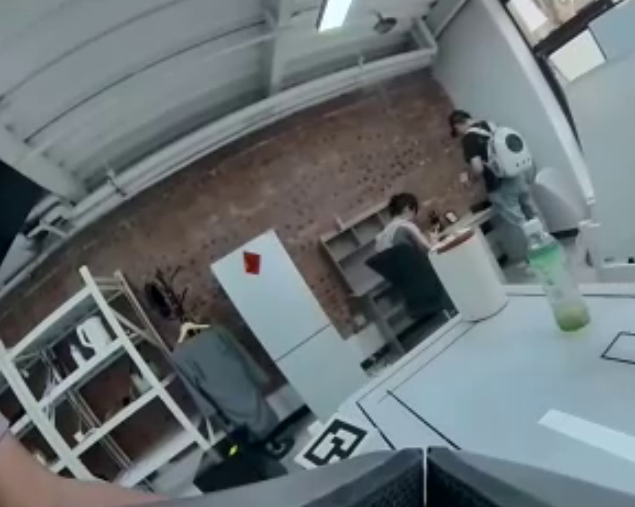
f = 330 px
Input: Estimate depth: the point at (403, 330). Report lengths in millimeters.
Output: Somewhere near 2995 millimeters.
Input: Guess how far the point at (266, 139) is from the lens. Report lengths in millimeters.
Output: I'd estimate 3267 millimeters.
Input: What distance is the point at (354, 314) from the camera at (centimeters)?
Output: I'd say 319.5 centimeters.
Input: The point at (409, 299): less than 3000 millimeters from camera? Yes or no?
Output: Yes.
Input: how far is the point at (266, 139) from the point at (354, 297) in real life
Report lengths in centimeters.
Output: Roughly 174.4 centimeters in a straight line.
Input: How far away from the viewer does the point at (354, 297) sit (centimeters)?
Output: About 319.9 centimeters from the camera.
